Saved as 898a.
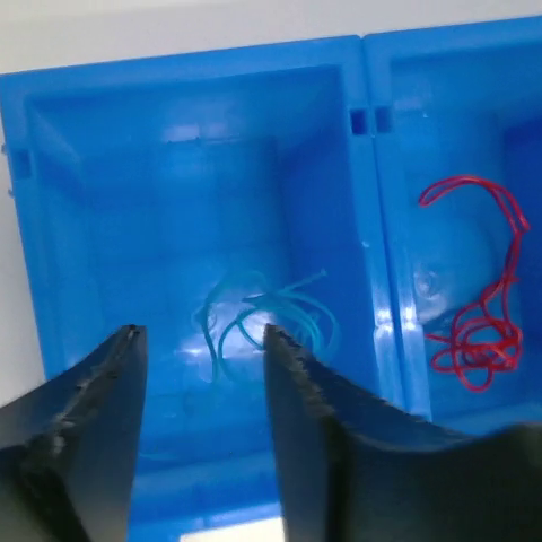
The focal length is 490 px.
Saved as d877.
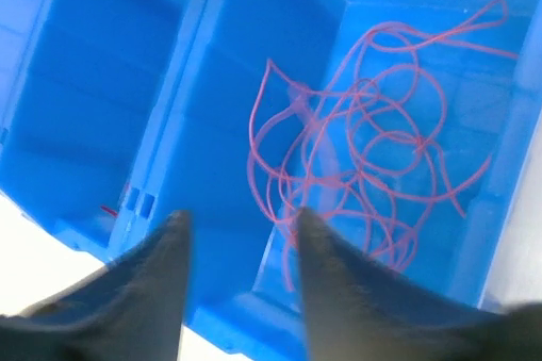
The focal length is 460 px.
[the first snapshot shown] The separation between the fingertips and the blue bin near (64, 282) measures 3.8 inches.
